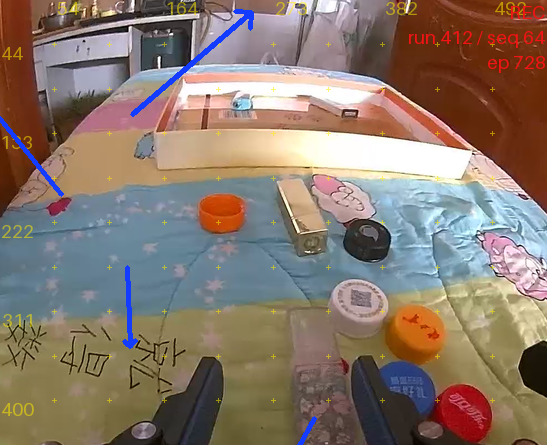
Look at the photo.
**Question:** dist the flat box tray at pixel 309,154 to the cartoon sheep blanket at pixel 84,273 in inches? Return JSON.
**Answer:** {"estimate_in": 7.7}

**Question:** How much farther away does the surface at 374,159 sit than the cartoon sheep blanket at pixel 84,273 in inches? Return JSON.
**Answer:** {"estimate_in": 4.8}

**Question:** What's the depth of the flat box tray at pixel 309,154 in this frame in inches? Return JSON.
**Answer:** {"estimate_in": 11.1}

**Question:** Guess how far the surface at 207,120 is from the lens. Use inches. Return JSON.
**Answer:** {"estimate_in": 13.8}

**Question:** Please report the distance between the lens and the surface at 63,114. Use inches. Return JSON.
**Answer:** {"estimate_in": 65.4}

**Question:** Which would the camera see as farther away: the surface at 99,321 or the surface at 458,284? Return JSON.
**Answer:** {"estimate": "surface at 458,284"}

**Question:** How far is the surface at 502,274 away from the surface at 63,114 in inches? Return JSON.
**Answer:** {"estimate_in": 84.4}

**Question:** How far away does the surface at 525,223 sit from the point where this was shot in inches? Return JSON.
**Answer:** {"estimate_in": 10.5}

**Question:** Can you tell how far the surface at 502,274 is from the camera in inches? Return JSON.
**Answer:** {"estimate_in": 7.9}

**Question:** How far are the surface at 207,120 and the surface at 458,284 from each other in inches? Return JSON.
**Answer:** {"estimate_in": 11.3}

